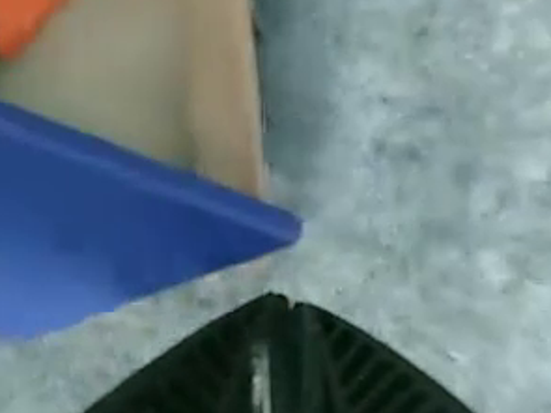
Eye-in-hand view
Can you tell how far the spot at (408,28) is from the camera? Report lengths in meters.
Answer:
The spot at (408,28) sits about 0.126 m away.
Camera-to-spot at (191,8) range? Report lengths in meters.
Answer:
Looks like 0.121 m.
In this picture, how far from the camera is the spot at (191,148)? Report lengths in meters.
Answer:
Roughly 0.131 m from the viewpoint.
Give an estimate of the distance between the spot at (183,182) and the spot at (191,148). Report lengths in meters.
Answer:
Just about 0.010 m.
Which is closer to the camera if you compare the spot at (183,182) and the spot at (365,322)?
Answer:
That would be the spot at (183,182).
